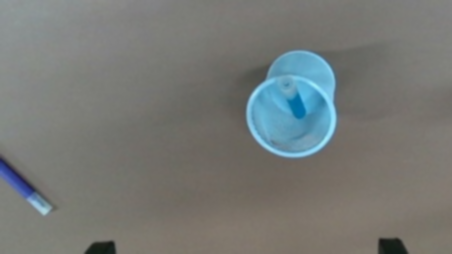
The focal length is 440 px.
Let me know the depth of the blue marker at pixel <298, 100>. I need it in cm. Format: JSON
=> {"result_cm": 51.3}
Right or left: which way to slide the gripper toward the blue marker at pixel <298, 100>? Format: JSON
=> {"result": "right"}
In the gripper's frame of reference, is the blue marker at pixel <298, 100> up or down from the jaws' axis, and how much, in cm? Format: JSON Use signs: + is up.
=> {"up_cm": 0.2}
